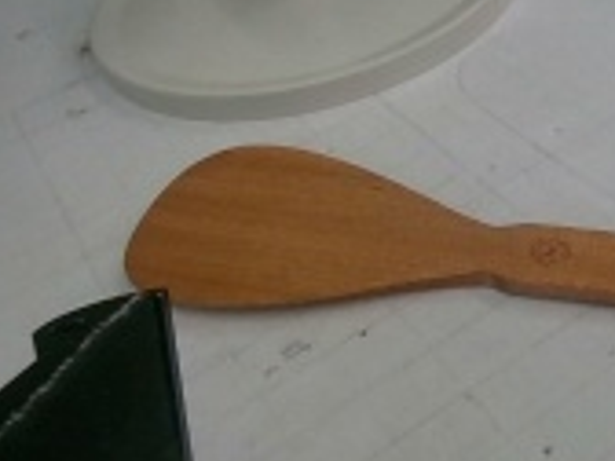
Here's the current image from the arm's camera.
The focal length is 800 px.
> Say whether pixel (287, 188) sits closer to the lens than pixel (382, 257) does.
No.
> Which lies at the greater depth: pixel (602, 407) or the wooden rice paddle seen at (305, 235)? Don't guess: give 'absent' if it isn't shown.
wooden rice paddle seen at (305, 235)
